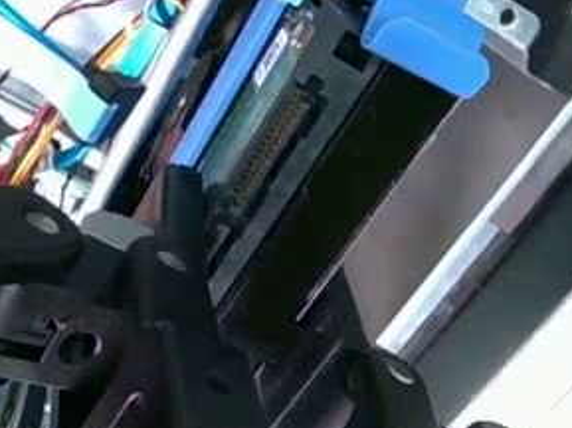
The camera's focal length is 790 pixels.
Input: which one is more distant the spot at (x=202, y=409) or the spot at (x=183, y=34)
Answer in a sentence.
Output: Of the spot at (x=202, y=409) and the spot at (x=183, y=34), the more distant from the viewpoint is the spot at (x=183, y=34).
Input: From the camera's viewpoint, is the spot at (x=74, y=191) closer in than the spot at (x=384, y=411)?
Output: Nope
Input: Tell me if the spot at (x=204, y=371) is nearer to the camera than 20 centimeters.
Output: Yep
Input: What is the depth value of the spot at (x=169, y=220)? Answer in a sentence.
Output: The picture puts the spot at (x=169, y=220) at a depth of 13.1 centimeters.
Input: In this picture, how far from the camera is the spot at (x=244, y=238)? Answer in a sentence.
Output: Relative to the camera, the spot at (x=244, y=238) sits at a depth of 13.4 centimeters.
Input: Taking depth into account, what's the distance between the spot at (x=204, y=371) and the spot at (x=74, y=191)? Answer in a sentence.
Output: distance from the spot at (x=204, y=371) to the spot at (x=74, y=191) is roughly 20.4 centimeters
